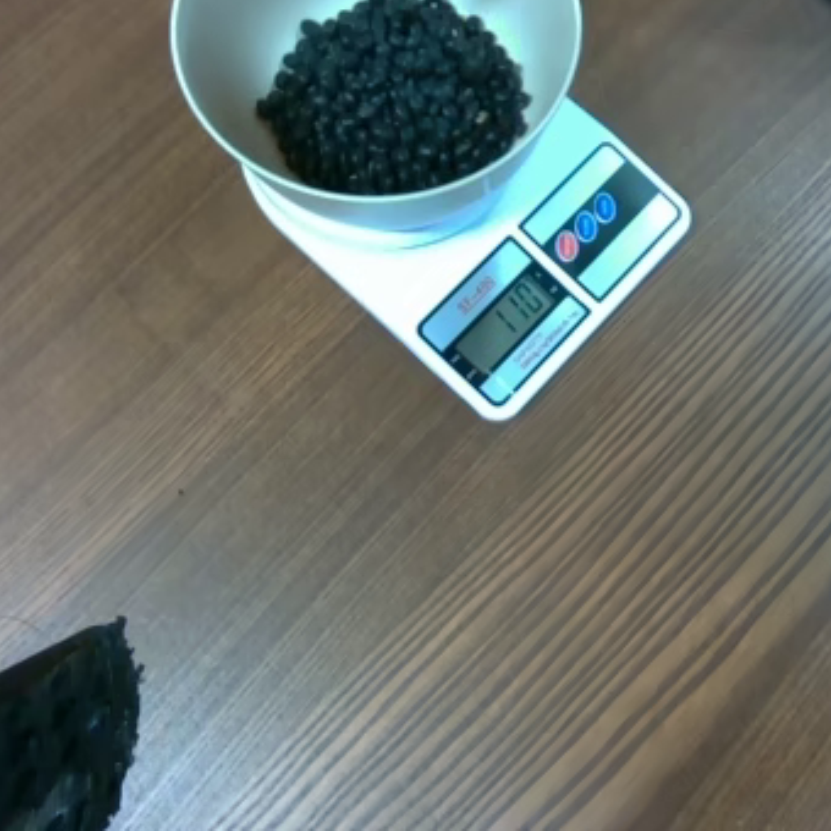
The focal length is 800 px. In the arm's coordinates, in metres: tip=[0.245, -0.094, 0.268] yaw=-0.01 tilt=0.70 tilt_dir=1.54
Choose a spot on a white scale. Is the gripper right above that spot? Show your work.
White scale: at (497, 292)
Going straight down, the gripper lands at: (508, 610)
Offset right in the picture: about -0.007 m
Offset up in the picture: about 0.148 m
Picture right, in the arm's axes = (cos(yaw), sin(yaw)) = (cos(-0.01), sin(-0.01)) = (1.000, -0.010)
Picture up, in the arm's axes = (-sin(yaw), cos(yaw)) = (0.010, 1.000)
Move = offset right * picture right + offset up * picture up = -0.007 * (1.000, -0.010) + 0.148 * (0.010, 1.000) = (-0.006, 0.148) m
New position = tip + move = (0.245, -0.094) + (-0.006, 0.148) = (0.239, 0.054) m
Length of the move = sqrt((-0.006)^2 + 0.148^2) = 0.148 m
Lined up (within 0.02 m)? 0.148 >= 0.02, so no
